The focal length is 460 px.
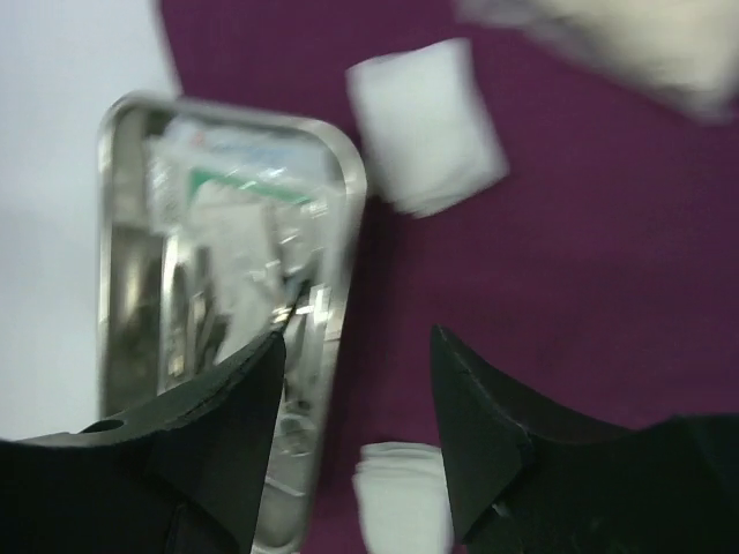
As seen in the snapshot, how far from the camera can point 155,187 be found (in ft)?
0.888

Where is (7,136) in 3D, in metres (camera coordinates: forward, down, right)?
(0.332, -0.106, -0.268)

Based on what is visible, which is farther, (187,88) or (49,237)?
(49,237)

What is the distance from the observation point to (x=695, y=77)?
163mm

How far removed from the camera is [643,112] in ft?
0.612

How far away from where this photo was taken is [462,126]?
201 mm

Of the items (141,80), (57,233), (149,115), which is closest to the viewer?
(149,115)

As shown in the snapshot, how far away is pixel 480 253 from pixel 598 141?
0.070 metres

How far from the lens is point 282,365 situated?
5.85 inches

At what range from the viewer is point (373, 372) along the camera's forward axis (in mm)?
256

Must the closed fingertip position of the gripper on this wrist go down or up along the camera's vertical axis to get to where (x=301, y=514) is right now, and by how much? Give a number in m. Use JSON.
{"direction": "down", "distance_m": 0.106}

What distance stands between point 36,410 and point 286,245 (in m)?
0.300

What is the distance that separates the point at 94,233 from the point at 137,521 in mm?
311

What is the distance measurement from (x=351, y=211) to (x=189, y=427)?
132mm

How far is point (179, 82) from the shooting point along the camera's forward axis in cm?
26.8

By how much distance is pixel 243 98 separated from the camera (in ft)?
0.833

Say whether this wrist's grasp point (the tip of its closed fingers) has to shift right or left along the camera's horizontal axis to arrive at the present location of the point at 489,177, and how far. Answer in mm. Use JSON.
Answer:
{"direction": "right", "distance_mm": 57}

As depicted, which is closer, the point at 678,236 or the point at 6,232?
the point at 678,236

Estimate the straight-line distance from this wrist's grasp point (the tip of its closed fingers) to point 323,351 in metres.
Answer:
0.069

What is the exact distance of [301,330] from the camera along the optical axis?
258mm

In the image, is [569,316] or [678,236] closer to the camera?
[678,236]

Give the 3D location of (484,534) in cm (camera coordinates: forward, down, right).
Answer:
(8.3, 4.7, 2.1)

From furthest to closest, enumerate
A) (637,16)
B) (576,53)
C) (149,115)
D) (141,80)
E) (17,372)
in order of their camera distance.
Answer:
(17,372), (141,80), (149,115), (576,53), (637,16)

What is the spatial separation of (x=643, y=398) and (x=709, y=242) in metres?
0.074

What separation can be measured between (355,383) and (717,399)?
0.173 meters

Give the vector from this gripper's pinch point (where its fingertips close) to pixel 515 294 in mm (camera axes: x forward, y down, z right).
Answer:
(70, -12, 74)

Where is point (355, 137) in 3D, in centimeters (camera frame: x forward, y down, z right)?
(23.3, -7.3, -0.9)
